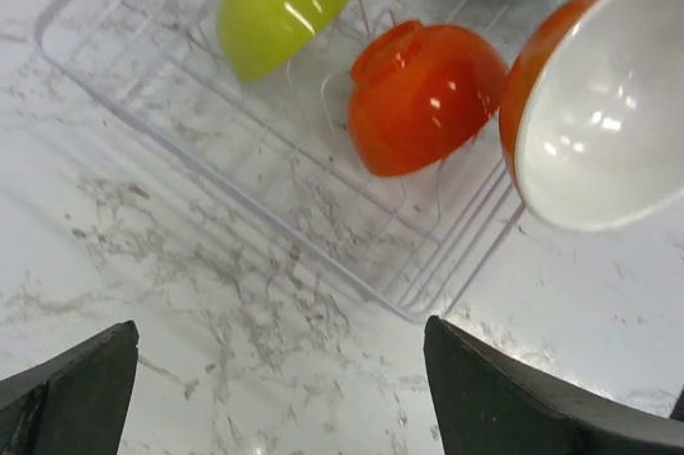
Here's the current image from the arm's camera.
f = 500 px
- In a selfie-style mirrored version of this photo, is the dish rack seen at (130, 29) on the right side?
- yes
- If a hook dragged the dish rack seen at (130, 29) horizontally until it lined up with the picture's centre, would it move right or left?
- right
